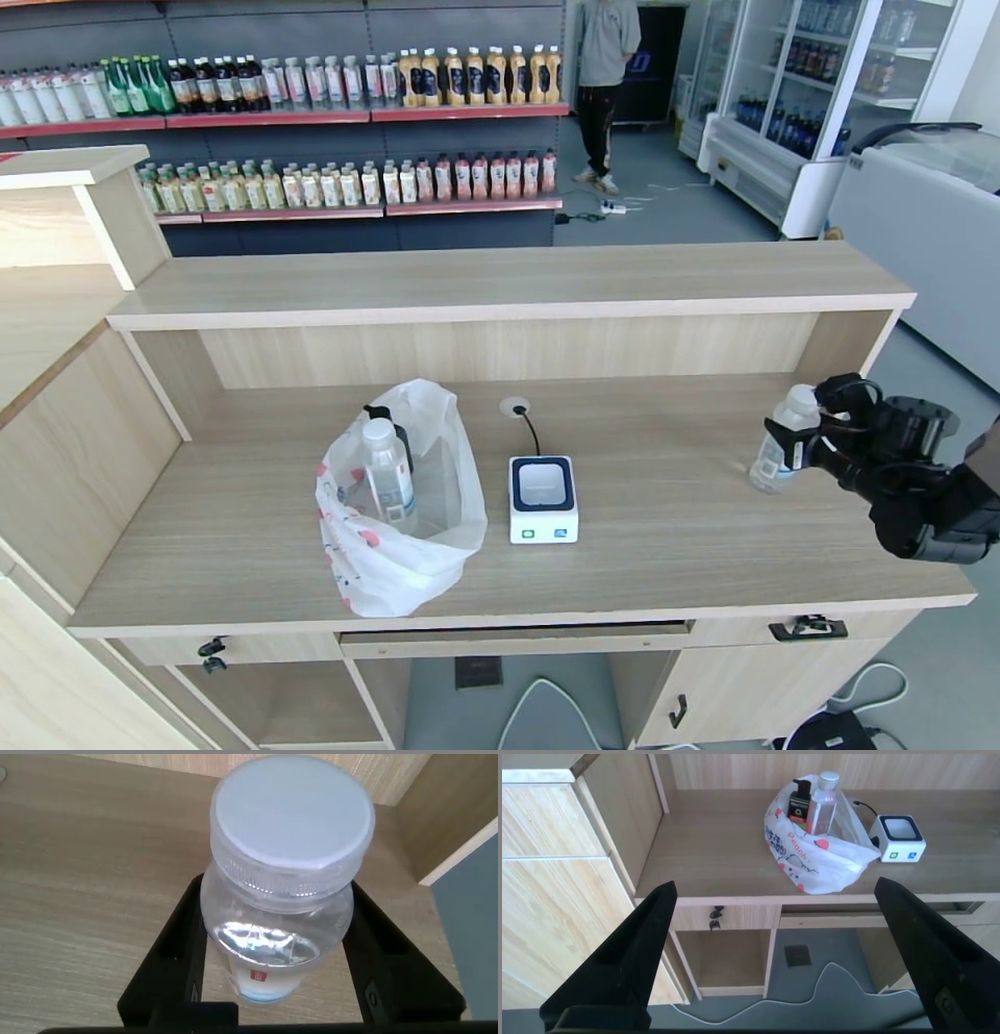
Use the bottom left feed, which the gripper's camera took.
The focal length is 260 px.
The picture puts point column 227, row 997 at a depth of 22 centimeters.
